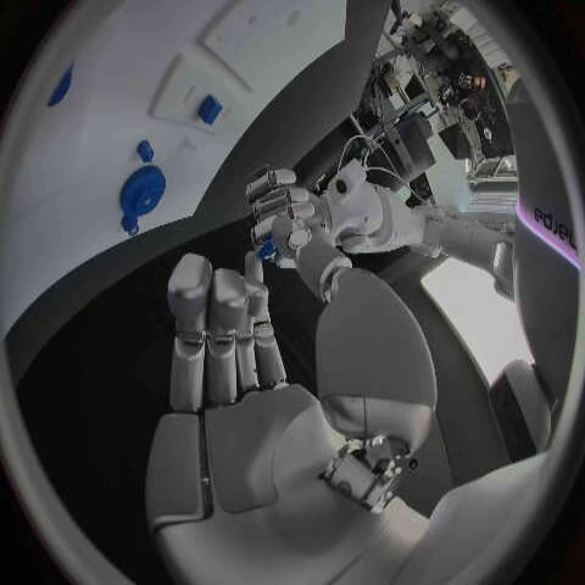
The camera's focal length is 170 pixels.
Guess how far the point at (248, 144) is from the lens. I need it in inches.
Looks like 10 in.
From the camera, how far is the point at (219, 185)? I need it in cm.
That's 32 cm.
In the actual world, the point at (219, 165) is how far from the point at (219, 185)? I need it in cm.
The distance is about 7 cm.
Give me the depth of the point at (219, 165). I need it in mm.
About 252 mm from the camera.
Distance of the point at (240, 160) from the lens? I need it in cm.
I'd say 30 cm.
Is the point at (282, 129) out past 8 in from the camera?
Yes
